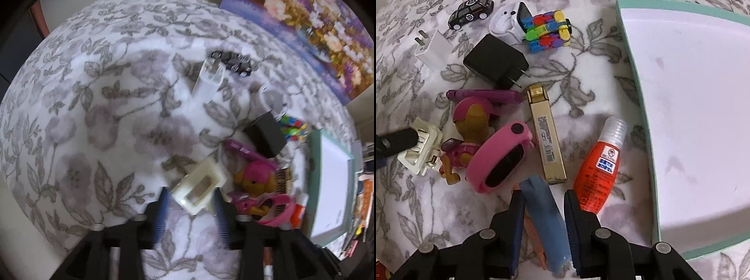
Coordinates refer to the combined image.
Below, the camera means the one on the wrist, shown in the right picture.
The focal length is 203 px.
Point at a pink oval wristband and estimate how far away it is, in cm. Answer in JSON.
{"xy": [500, 158], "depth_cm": 12.7}
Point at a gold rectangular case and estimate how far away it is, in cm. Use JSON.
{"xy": [546, 135], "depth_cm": 15.0}
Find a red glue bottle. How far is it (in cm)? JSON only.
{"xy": [600, 168], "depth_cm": 13.4}
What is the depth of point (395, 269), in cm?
17.9
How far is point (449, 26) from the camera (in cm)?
23.5
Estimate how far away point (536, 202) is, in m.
0.126
